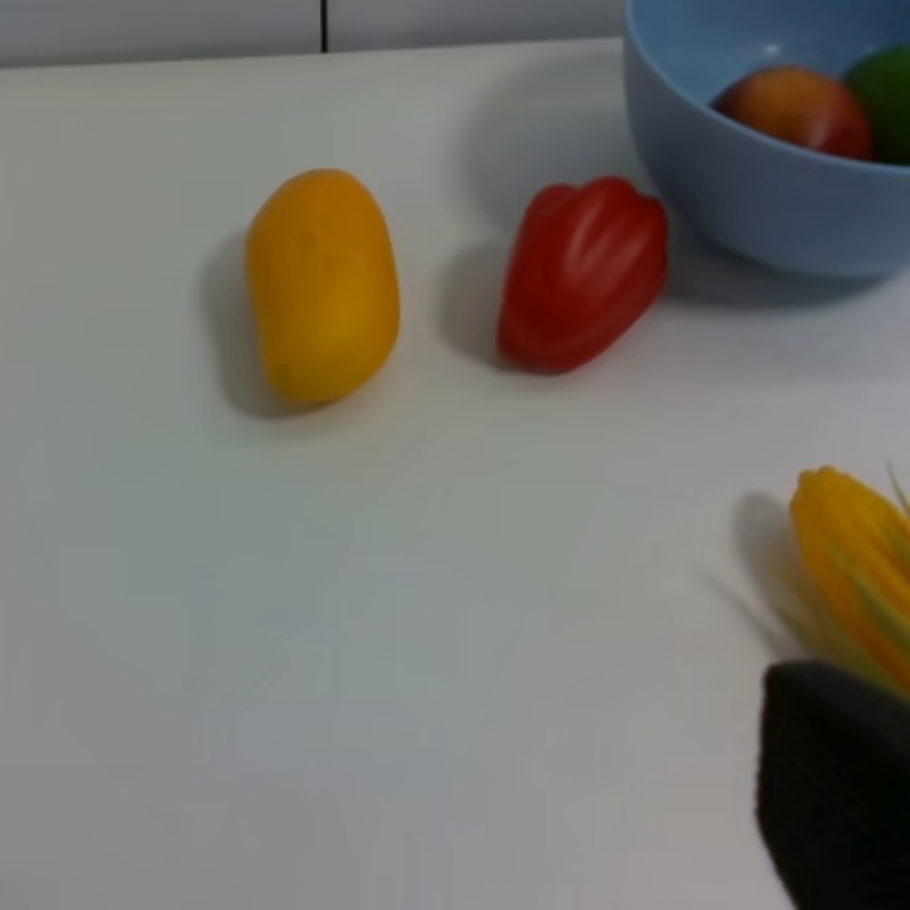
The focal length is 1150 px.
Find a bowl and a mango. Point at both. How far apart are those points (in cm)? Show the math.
Bowl: at (757, 173), depth ≈ 40.7 cm
Mango: at (319, 287), depth ≈ 39.5 cm
Gap across the image ≈ 15.9 cm
Depth gap = 40.7 - 39.5 = 1.2 cm
Straight-line distance = √(gap across the image² + depth gap²) = √(15.9² + 1.2²) = 15.9 cm
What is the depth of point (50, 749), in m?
0.337
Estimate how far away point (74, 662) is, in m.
0.356
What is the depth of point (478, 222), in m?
0.498
